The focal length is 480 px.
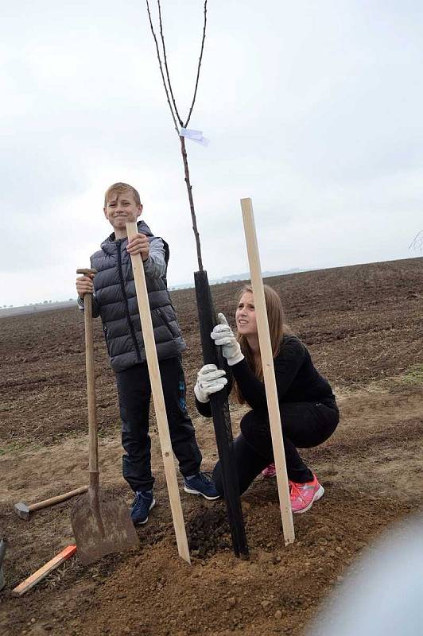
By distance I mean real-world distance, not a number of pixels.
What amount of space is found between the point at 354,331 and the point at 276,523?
693 centimetres

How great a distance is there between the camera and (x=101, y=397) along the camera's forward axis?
22.3 feet

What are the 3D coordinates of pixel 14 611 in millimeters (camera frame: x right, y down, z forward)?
(-1051, 1569, 2580)

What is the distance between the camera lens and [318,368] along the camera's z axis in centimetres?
680

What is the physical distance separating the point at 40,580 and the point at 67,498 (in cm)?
103

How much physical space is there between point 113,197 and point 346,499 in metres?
2.46

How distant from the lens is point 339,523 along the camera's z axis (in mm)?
2844

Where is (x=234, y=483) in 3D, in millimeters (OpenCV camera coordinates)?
(123, 897, 2613)

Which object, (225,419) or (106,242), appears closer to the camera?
(225,419)

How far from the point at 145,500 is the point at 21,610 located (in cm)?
96

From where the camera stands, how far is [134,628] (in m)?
2.28

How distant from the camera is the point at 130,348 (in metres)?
3.14

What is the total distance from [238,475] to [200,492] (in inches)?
13.6

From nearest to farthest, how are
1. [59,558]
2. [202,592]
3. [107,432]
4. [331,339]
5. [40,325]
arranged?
[202,592] < [59,558] < [107,432] < [331,339] < [40,325]

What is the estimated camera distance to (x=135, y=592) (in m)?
2.52

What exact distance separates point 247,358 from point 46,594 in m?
1.77

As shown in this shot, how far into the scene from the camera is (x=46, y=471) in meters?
4.51

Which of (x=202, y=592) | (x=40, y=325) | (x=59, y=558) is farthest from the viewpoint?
(x=40, y=325)

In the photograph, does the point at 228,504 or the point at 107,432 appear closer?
the point at 228,504

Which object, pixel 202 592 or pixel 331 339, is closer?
pixel 202 592

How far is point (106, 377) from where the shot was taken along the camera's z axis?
26.4 feet

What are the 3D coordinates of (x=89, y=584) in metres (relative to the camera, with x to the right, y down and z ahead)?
(-0.68, 1.49, 2.69)

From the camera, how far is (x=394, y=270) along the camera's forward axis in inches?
959
